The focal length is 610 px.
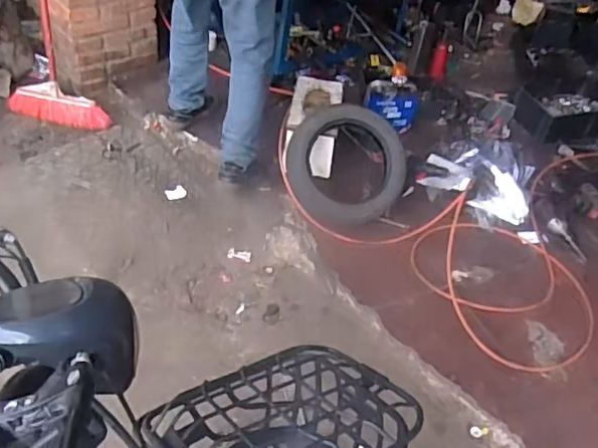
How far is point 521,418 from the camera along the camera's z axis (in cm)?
144.9

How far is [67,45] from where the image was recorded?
7.057 ft

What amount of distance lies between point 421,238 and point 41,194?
1.197 metres

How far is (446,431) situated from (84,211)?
124.7cm

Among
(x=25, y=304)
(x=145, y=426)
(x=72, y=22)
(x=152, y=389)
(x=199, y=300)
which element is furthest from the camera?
(x=72, y=22)

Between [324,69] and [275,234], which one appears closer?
[275,234]

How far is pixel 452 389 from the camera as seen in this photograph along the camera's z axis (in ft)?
4.958

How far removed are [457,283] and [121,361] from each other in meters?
1.303

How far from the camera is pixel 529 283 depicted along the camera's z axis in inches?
70.15

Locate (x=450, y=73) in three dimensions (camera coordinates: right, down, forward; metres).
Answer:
(0.685, -0.678, 2.738)

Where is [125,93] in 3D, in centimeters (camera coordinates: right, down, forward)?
(-65.9, -49.3, 229.1)

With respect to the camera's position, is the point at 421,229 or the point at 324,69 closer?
the point at 421,229

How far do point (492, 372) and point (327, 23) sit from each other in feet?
5.020

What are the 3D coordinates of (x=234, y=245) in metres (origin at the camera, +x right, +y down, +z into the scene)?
(-0.198, 0.067, 1.866)

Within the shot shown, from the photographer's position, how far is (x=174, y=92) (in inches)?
78.94

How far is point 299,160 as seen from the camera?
5.992ft

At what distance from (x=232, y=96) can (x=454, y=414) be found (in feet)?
3.490

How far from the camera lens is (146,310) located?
165.0cm

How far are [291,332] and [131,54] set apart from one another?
4.284 feet

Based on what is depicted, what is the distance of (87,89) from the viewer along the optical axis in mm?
2282

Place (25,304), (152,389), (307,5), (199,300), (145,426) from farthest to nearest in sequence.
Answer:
(307,5) > (199,300) > (152,389) > (145,426) > (25,304)

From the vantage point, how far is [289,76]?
7.601 feet

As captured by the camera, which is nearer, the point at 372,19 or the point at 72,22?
the point at 72,22
